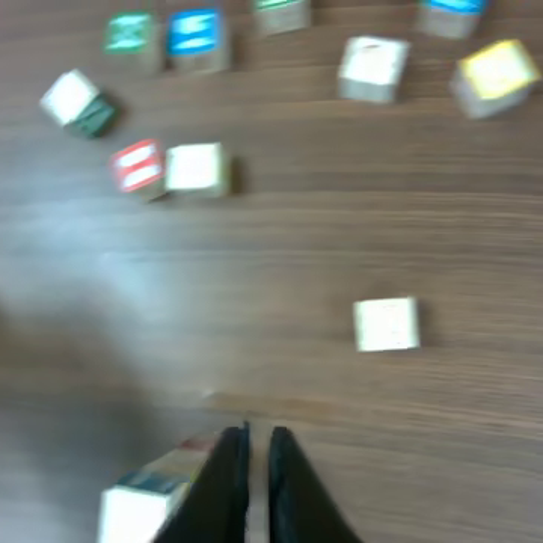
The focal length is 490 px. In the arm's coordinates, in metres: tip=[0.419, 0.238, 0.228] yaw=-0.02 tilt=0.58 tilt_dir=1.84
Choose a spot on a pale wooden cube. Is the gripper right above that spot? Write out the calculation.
Pale wooden cube: at (199, 168)
Where the gripper would land: (324, 367)
Gap right in the image: about -0.080 m
Gap up in the image: about 0.130 m
Image right, in the arm's axes = (cos(yaw), sin(yaw)) = (cos(-0.02), sin(-0.02)) = (1.000, -0.020)
Image up, in the arm's axes = (-sin(yaw), cos(yaw)) = (0.020, 1.000)
Move = gap right * image right + gap up * image up = -0.080 * (1.000, -0.020) + 0.130 * (0.020, 1.000) = (-0.077, 0.132) m
Goal = tip + move = (0.419, 0.238) + (-0.077, 0.132) = (0.342, 0.370) m
Distance to move = sqrt((-0.077)^2 + 0.132^2) = 0.153 m
Lined up (within 0.02 m)? 0.153 >= 0.02, so no
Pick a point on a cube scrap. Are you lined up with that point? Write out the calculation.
Cube scrap: at (73, 103)
Where the gripper would land: (324, 367)
Gap right in the image: about -0.177 m
Gap up in the image: about 0.186 m
Image right, in the arm's axes = (cos(yaw), sin(yaw)) = (cos(-0.02), sin(-0.02)) = (1.000, -0.020)
Image up, in the arm's axes = (-sin(yaw), cos(yaw)) = (0.020, 1.000)
Move = gap right * image right + gap up * image up = -0.177 * (1.000, -0.020) + 0.186 * (0.020, 1.000) = (-0.173, 0.190) m
Goal = tip + move = (0.419, 0.238) + (-0.173, 0.190) = (0.246, 0.428) m
Distance to move = sqrt((-0.173)^2 + 0.190^2) = 0.257 m
Lined up (within 0.02 m)? 0.257 >= 0.02, so no
